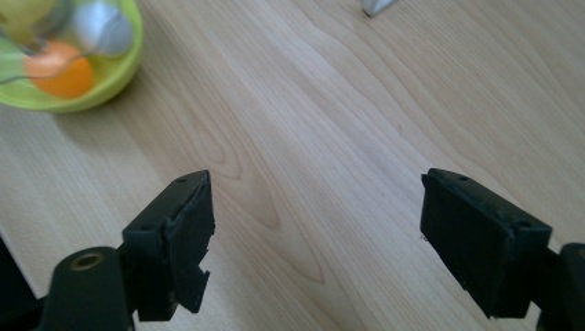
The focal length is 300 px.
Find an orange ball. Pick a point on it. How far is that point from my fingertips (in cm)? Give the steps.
Where the fingertips would meet: pixel (315, 182), depth ≈ 11.2 cm
Orange ball: pixel (61, 79), depth ≈ 14.3 cm
Forward = object depth - fingertip depth = 14.3 - 11.2 = 3.1 cm
Right of the fingertips ≈ -11.9 cm
Down from the fingertips ≈ -4.8 cm
Straight-line distance = √(forward² + right² + down²) = √(3.1² + (-11.9)² + (-4.8)²) = 13.2 cm
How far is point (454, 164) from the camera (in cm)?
19.2
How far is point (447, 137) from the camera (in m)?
0.197
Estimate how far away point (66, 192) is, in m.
0.168
